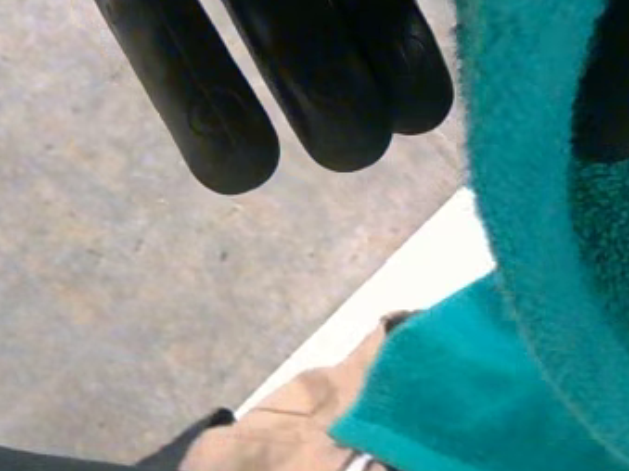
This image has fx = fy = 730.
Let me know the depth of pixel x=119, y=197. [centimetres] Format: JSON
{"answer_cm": 60.0}

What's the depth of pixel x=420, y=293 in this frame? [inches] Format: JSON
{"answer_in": 20.0}

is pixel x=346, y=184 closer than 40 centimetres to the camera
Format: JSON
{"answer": false}

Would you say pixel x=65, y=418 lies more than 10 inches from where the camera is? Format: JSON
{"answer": true}

